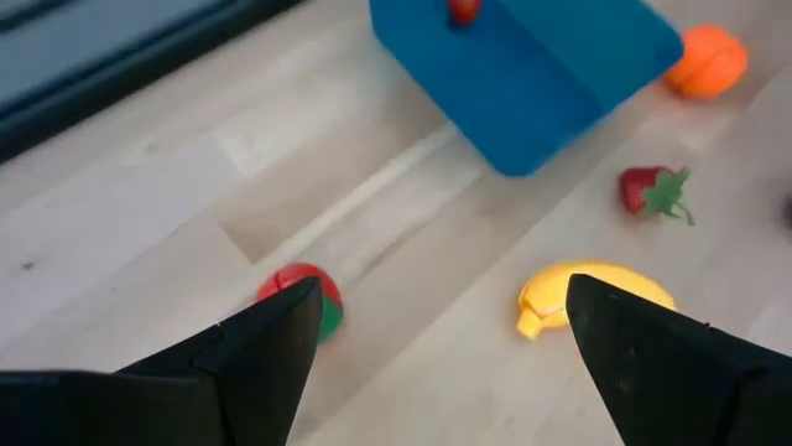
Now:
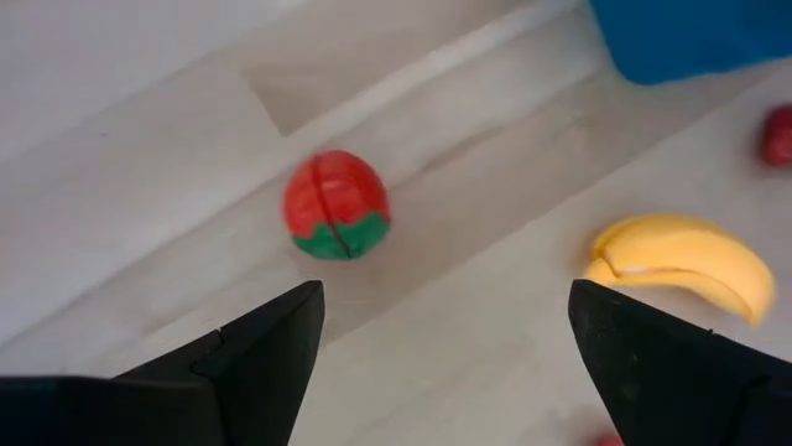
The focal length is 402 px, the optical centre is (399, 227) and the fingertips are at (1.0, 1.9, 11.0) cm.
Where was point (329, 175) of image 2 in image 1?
[287, 277]
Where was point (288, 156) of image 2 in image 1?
[259, 278]
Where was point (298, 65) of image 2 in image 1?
[261, 212]
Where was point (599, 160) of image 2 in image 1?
[503, 235]
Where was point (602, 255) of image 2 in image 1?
[527, 306]
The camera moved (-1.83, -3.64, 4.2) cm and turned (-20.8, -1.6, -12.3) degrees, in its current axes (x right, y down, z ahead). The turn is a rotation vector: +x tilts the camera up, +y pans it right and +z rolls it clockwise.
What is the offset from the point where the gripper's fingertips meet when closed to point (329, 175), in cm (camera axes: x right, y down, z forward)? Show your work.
In image 1: (287, 277)
Lens distortion: small
Without the rotation = (287, 277) rotated by (20.8, 1.6, 12.3) degrees = (303, 105)
Shift in y = 105 - 175 = -70 px
Pixels from centre = 105 - 227 = -122 px
Depth = (focal length * move down - pixels from centre * move ahead) / shift = (402 * (-3.64) - (-122) * 4.2) / (-70) = (-1463.28 - (-512.4)) / (-70) = -950.88 / (-70) = 13.6 cm
Right of the camera = (x - centre x) * depth / focal length = (329 - 399) * 13.6 / 402 = -2.4 cm
Down from the camera = (y - centre y) * depth / focal length = (175 - 227) * 13.6 / 402 = -1.8 cm
From the fingertips = (right, down, depth) - fingertips = (-2.4, -1.8, 13.6) - (1.0, 1.9, 11.0) = (-3.4, -3.7, 2.6) cm
Between the fingers? no
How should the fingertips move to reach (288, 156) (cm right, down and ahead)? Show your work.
In image 1: (259, 278)
Lens distortion: small
Without the rotation = (259, 278) rotated by (20.8, 1.6, 12.3) degrees = (275, 100)
Shift in y = 100 - 156 = -56 px
Pixels from centre = 100 - 227 = -127 px
Depth = (focal length * move down - pixels from centre * move ahead) / shift = (402 * (-3.64) - (-127) * 4.2) / (-56) = (-1463.28 - (-533.4)) / (-56) = -929.88 / (-56) = 16.6 cm
Right of the camera = (x - centre x) * depth / focal length = (288 - 399) * 16.6 / 402 = -4.6 cm
Down from the camera = (y - centre y) * depth / focal length = (156 - 227) * 16.6 / 402 = -2.9 cm
From the fingertips = (right, down, depth) - fingertips = (-4.6, -2.9, 16.6) - (1.0, 1.9, 11.0) = (-5.6, -4.8, 5.6) cm
Between the fingers? no
